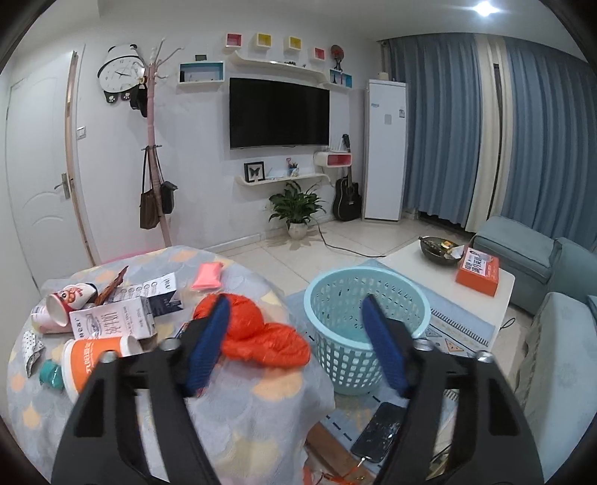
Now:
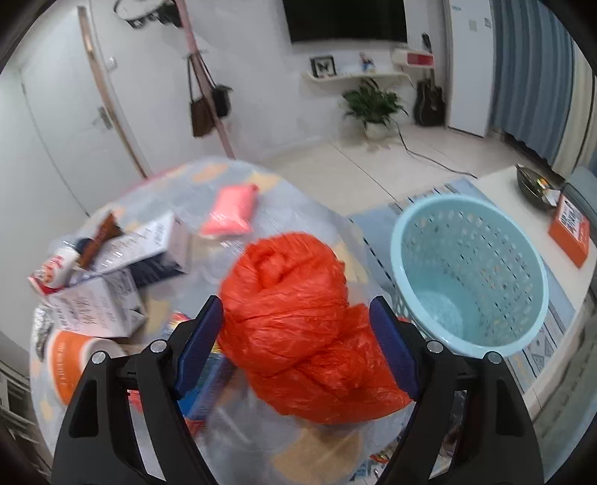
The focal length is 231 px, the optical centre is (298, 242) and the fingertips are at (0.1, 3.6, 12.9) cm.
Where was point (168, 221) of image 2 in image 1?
[172, 276]
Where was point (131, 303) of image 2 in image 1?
[151, 321]
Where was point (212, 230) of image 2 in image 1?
[198, 286]
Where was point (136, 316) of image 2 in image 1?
[152, 329]
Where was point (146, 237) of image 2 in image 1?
[157, 285]
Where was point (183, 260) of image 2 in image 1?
[181, 301]
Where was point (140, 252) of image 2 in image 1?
[154, 292]
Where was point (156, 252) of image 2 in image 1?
[168, 291]
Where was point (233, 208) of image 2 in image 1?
[211, 274]
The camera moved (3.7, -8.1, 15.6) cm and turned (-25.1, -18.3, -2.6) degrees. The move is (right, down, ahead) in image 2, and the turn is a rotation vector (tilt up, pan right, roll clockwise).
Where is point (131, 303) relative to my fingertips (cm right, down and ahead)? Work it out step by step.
Same point in image 1: (151, 321)
Lens distortion: large, but it mostly cancels out here
Corrected for the turn = (151, 321) rotated by (25.1, 18.3, 2.6) degrees = (243, 209)
Parallax in x = 243 - 131 = 112 px
Pixels from centre = 243 - 298 = -55 px
Depth = (focal length * move right - pixels from centre * move ahead) / parallax = (231 * 3.7 - (-55) * 15.6) / 112 = (854.7 - (-858)) / 112 = 1712.7 / 112 = 15.3 cm
Right of the camera ~ -14.3 cm
Down from the camera ~ 5.2 cm
Offset = (right, down, depth) - fingertips = (-14.3, 5.2, 15.3) - (0.1, 3.6, 12.9) = (-14.4, 1.6, 2.4) cm
Between the fingers? no
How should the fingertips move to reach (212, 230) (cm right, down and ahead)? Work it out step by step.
Same point in image 1: (198, 286)
Lens distortion: too large to triangulate
Depth by eye ~ 20.2 cm
Right of the camera ~ -8.0 cm
Down from the camera ~ -1.1 cm
Offset = (right, down, depth) - fingertips = (-8.0, -1.1, 20.2) - (0.1, 3.6, 12.9) = (-8.1, -4.7, 7.3) cm
Between the fingers? no
